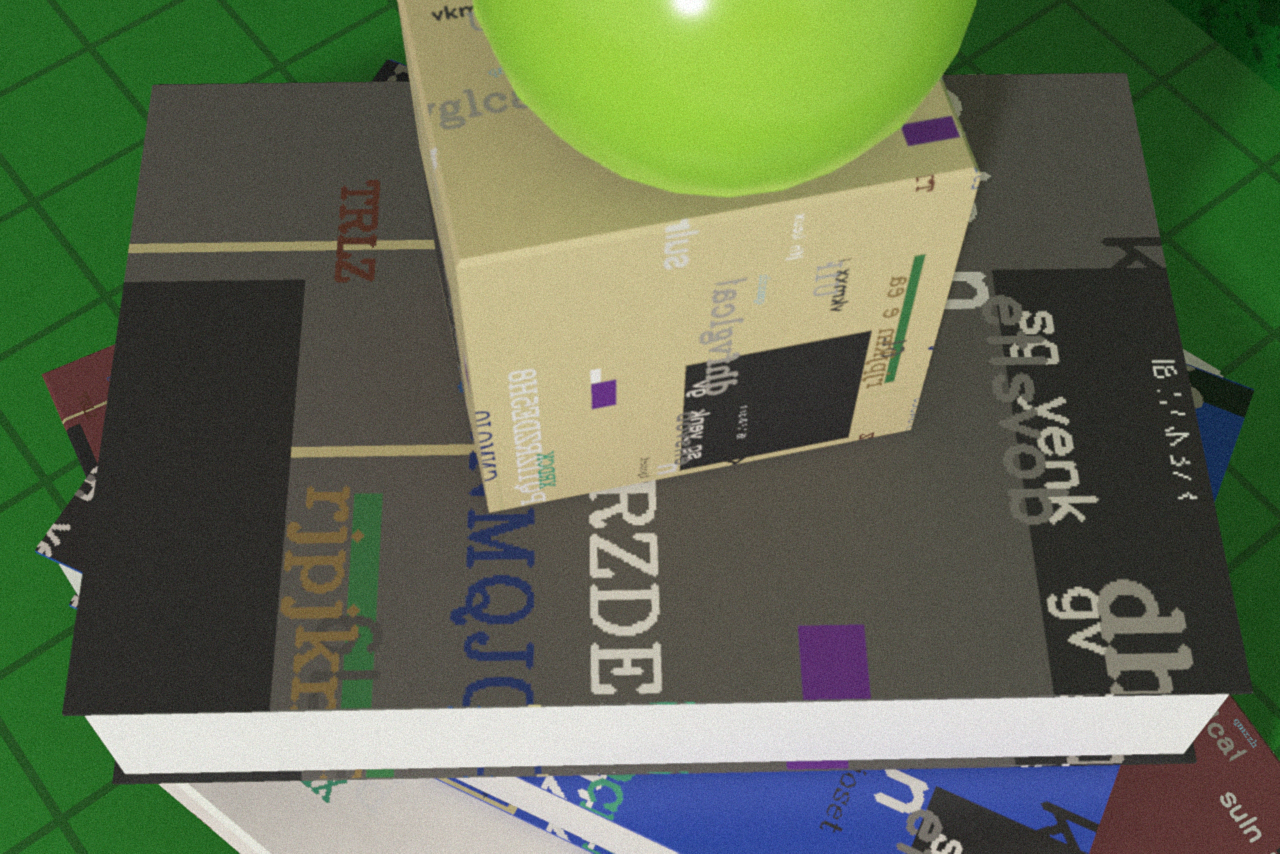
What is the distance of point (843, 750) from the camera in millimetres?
299

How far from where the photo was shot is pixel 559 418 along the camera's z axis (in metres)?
0.27

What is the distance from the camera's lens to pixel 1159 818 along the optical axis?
1.171 feet

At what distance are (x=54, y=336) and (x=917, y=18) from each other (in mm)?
356

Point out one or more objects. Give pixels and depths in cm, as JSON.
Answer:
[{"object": "box", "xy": [670, 287], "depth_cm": 24.6}]

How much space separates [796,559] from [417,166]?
0.10 metres

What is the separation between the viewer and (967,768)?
0.30 m

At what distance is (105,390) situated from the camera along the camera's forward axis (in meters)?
0.40

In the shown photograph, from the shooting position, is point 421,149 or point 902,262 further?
point 421,149

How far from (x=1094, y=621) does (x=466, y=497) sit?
0.10 m

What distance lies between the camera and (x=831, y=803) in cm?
30.0

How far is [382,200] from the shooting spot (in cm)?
32.2

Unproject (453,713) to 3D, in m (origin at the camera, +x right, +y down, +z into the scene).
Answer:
(-0.029, 0.044, 0.281)

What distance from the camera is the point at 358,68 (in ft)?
1.80

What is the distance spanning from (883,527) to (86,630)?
125mm

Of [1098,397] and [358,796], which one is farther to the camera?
[358,796]

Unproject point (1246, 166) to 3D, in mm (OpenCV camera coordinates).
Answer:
(178, -76, 534)

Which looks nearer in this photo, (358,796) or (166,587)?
(166,587)
